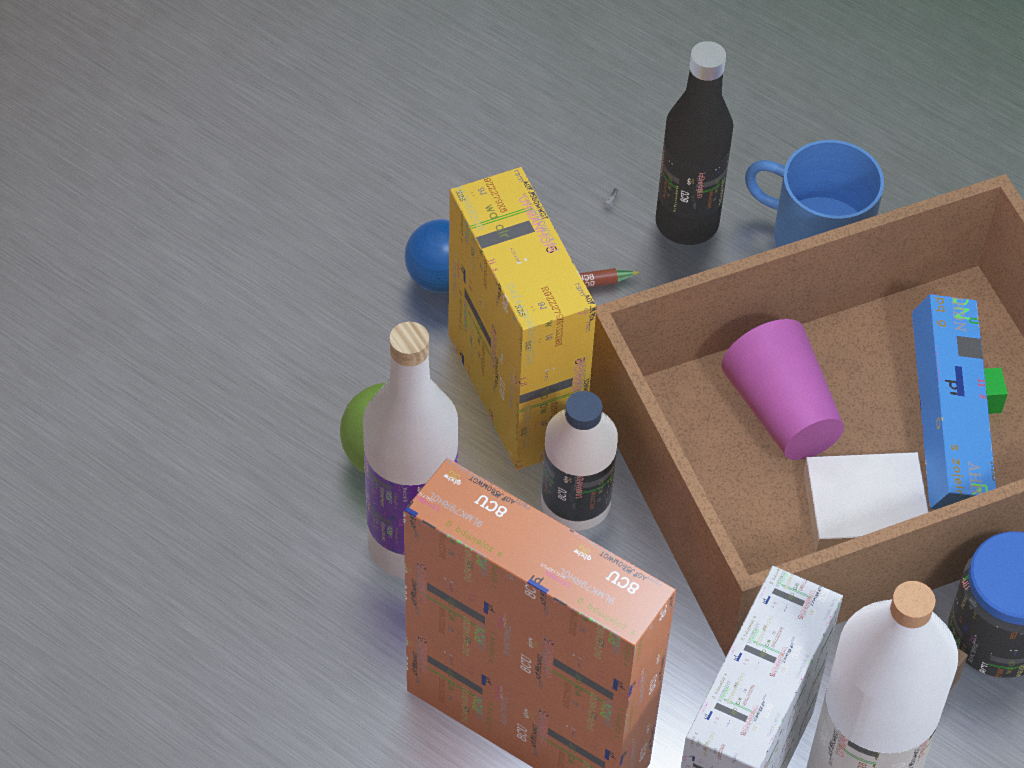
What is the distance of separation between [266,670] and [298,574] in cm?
9.5

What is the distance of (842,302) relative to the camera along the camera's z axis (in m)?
2.41

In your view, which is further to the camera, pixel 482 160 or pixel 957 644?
pixel 482 160

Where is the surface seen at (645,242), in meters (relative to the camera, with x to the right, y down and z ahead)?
(0.124, -0.131, 2.464)

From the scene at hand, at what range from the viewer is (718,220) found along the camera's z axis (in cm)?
246.1

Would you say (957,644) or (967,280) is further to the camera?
(967,280)

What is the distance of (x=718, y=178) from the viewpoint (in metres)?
2.40

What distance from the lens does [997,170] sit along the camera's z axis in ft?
8.28

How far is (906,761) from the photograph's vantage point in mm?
2022

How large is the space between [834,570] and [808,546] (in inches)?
4.95

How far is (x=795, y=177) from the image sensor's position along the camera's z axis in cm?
245.2

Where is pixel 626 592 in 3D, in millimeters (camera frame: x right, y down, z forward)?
(83, 151, 1926)

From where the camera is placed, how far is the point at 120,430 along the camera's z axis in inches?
91.87

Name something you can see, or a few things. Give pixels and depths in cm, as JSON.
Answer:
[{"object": "bottle", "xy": [403, 443], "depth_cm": 209.3}]

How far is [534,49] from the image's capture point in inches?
102.13

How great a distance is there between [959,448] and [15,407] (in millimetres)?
822

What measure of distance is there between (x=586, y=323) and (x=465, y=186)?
0.528 feet

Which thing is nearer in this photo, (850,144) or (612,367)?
(612,367)
